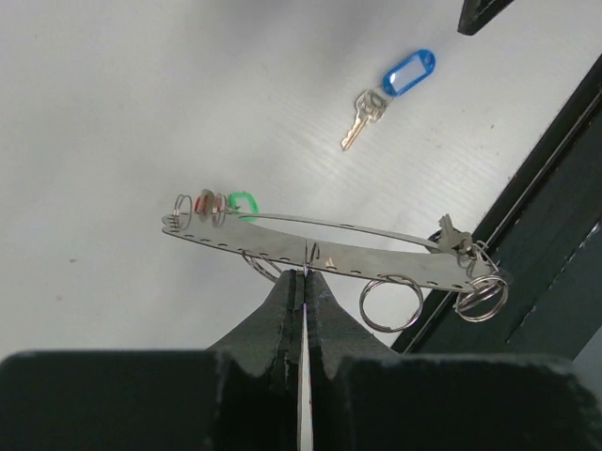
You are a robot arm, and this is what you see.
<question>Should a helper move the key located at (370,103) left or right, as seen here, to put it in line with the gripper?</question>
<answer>Left</answer>
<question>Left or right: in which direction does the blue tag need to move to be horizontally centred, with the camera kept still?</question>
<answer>Left</answer>
